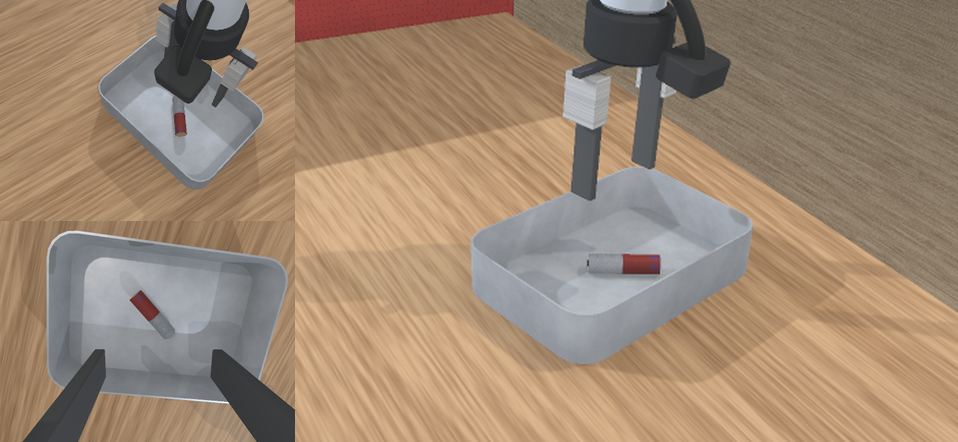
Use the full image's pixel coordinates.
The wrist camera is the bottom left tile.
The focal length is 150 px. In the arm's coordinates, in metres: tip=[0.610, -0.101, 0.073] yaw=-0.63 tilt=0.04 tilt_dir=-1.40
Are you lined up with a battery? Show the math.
Battery: pixel (152, 314)
Spot straight below the gripper: (150, 327)
Error right in the image ≈ 0.001 m
Error up in the image ≈ 0.021 m
Image right, in the arm's axes = (cos(yaw), sin(yaw)) = (cos(-0.63), sin(-0.63)) = (0.808, -0.589)
Image up, in the arm's axes = (-sin(yaw), cos(yaw)) = (0.589, 0.808)
Move = error right × image right + error up × image up = 0.001 × (0.808, -0.589) + 0.021 × (0.589, 0.808) = (0.013, 0.016) m
Goal = tip + move = (0.610, -0.101) + (0.013, 0.016) = (0.623, -0.085) m
Distance to move = √(0.013² + 0.016²) = 0.021 m
Lined up (within 0.02 m)? 0.021 ≥ 0.02, so no
